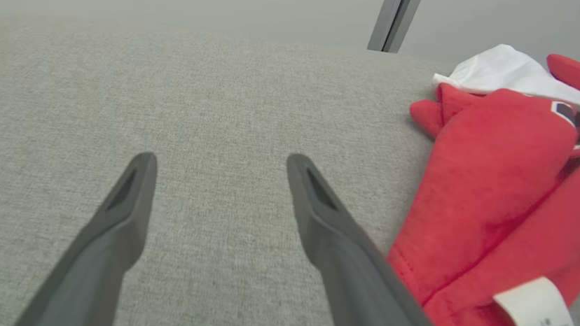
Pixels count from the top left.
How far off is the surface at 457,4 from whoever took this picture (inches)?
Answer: 26.2
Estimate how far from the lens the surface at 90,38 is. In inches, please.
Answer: 12.4
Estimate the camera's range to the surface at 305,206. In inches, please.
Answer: 3.5
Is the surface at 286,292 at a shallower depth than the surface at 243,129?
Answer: Yes.
